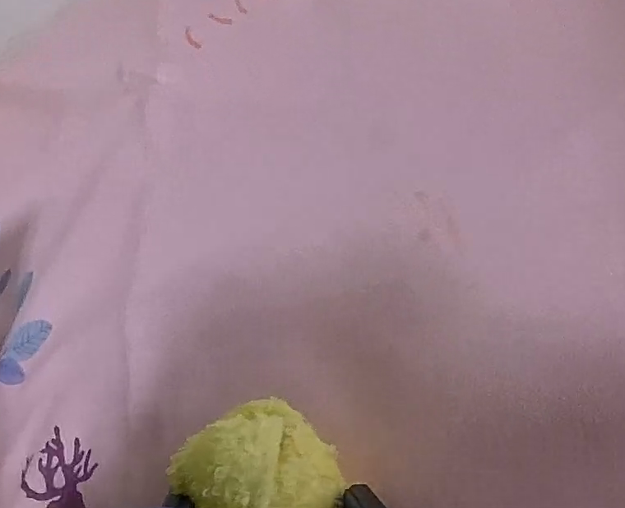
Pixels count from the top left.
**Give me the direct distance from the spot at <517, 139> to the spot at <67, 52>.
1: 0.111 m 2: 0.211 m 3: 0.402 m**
3

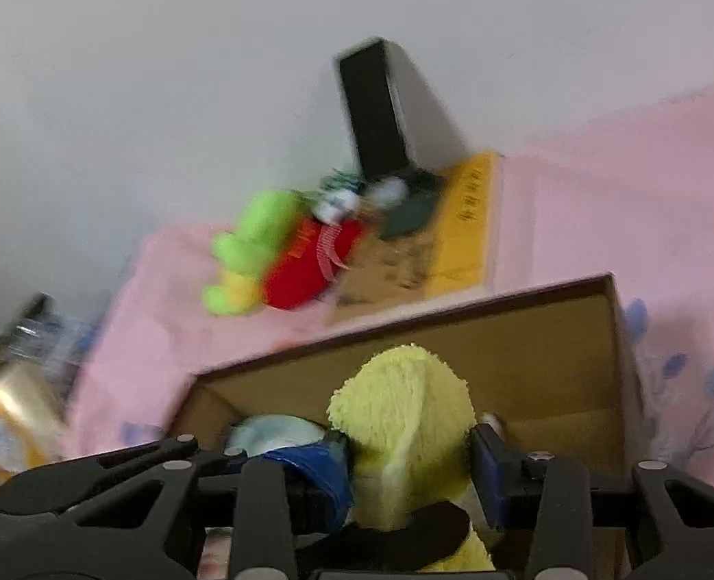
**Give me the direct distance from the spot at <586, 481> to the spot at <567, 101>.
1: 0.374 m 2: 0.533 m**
2

